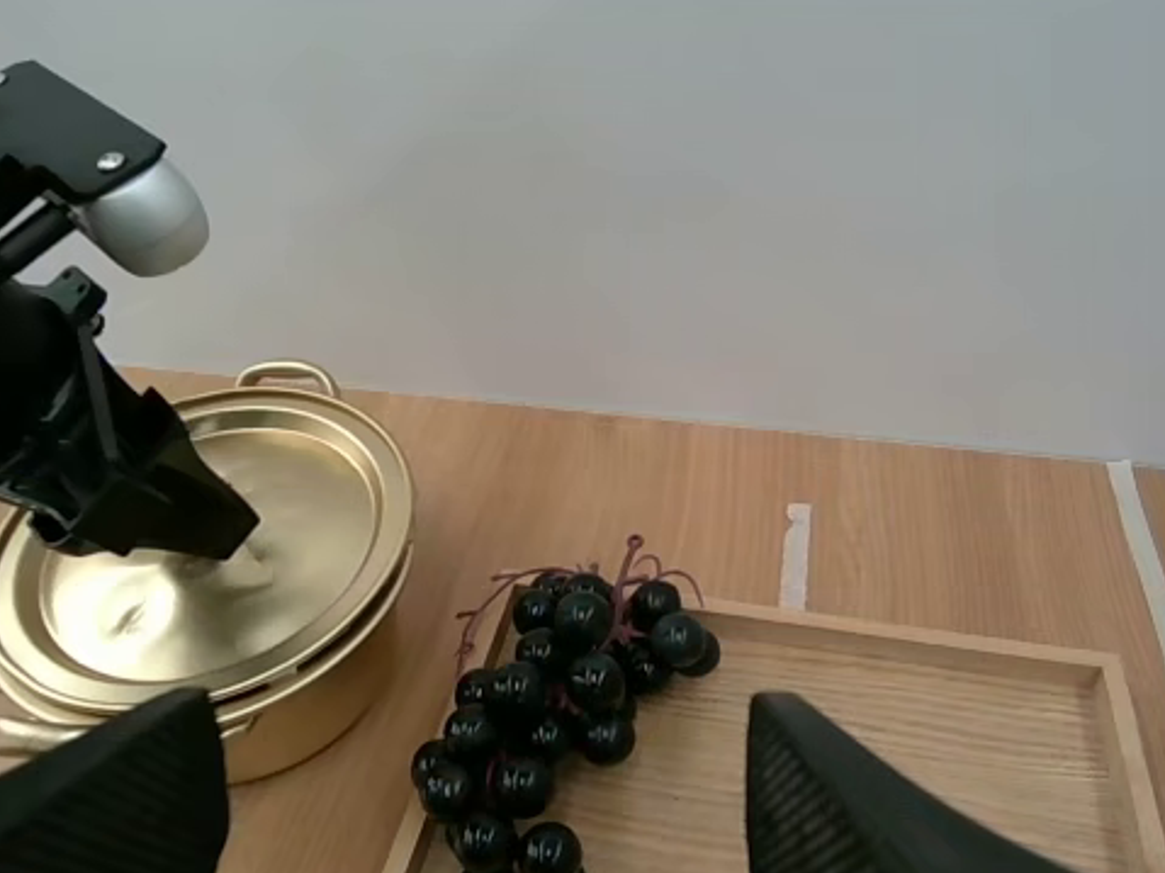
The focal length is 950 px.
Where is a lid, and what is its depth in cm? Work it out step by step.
Pixel: (100, 633)
Endpoints: (21, 680), (387, 436)
Size in pixels = √((387 − 21)² + (680 − 436)²) = 440 px
Actual size ≈ 16.4 cm
Depth = focal length × actual size / size in pixels = 950 × 16.4 / 440 = 35.4 cm
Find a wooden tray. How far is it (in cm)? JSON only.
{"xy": [1012, 730], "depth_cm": 36.9}
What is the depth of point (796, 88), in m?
0.40
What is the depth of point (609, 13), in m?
0.40
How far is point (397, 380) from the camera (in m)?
0.56
